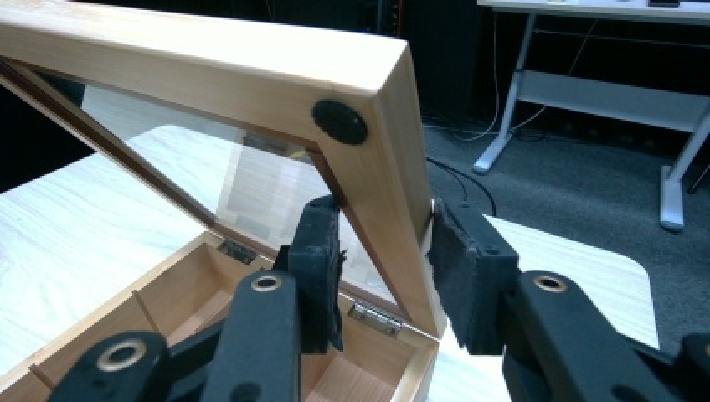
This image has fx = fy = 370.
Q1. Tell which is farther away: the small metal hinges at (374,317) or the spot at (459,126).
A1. The spot at (459,126).

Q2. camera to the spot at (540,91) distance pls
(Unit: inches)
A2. Its depth is about 72.3 in.

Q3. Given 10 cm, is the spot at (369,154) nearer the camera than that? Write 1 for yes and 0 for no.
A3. 1

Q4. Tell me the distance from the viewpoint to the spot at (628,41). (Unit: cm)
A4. Approximately 155.4 cm.

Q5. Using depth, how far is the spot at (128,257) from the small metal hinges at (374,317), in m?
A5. It comes to 0.316 m.

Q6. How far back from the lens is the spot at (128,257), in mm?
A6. I'd estimate 417 mm.

